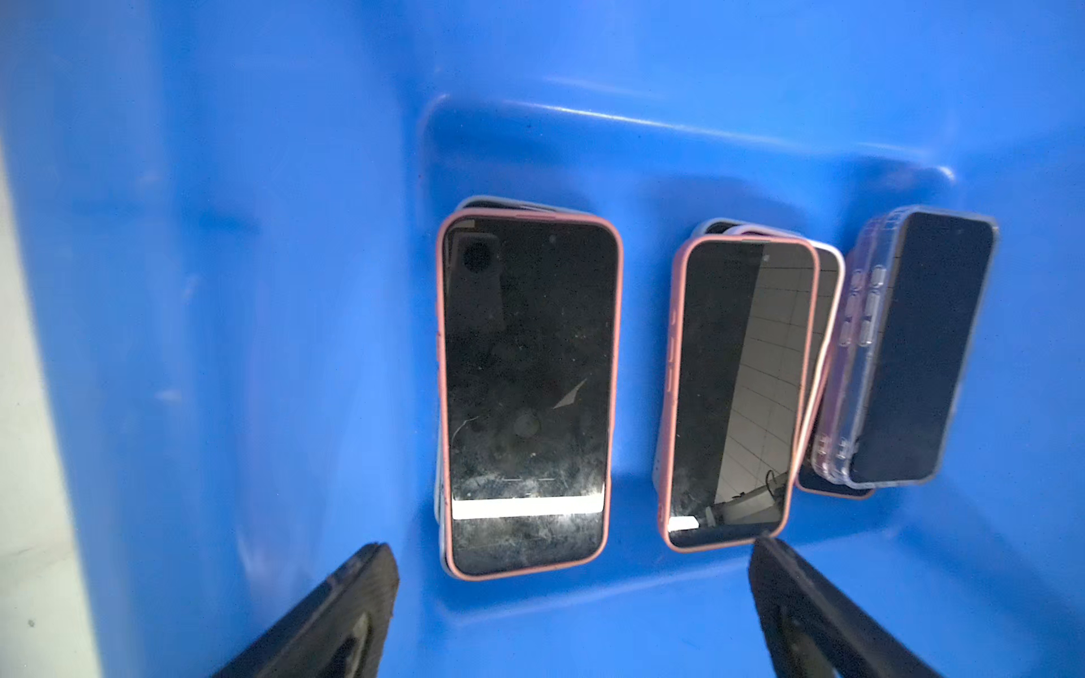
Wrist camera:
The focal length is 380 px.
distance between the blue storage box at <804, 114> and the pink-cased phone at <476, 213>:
181 millimetres
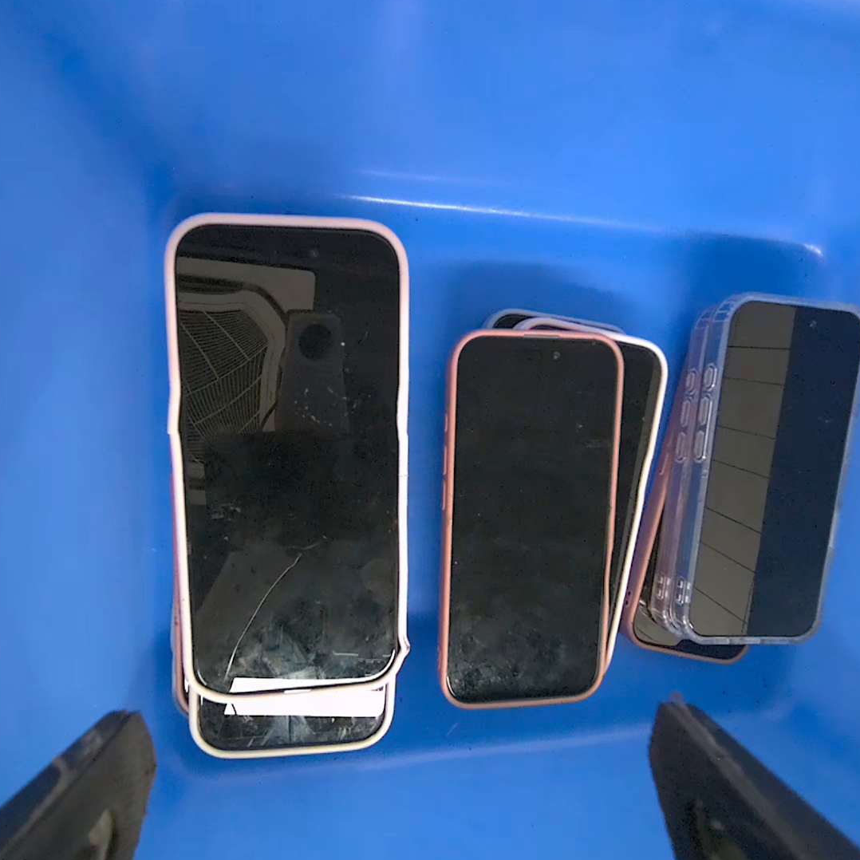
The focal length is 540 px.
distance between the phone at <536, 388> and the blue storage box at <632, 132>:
89 millimetres
